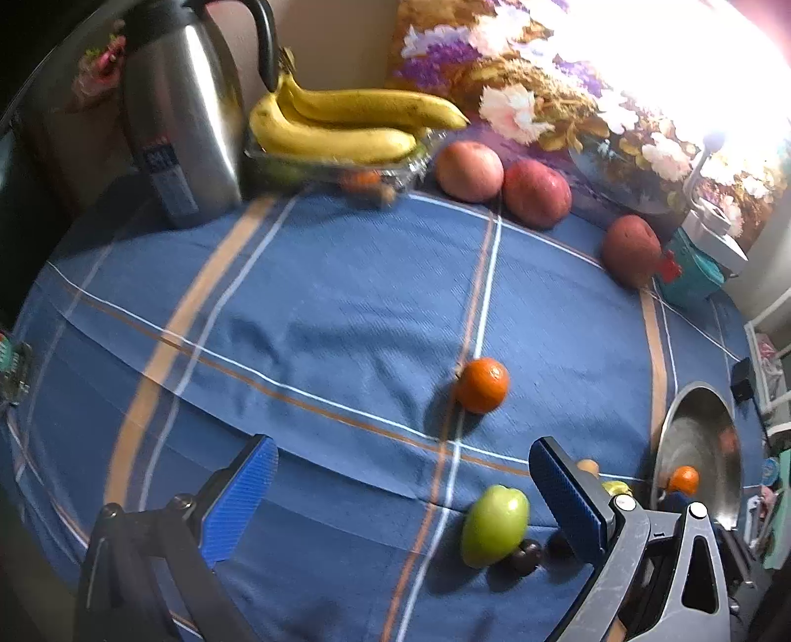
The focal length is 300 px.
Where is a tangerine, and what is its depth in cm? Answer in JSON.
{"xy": [482, 388], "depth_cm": 17.7}
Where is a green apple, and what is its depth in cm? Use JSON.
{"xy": [495, 522], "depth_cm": 14.1}
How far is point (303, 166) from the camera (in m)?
0.240
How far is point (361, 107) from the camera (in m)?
0.219
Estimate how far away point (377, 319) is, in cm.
22.0
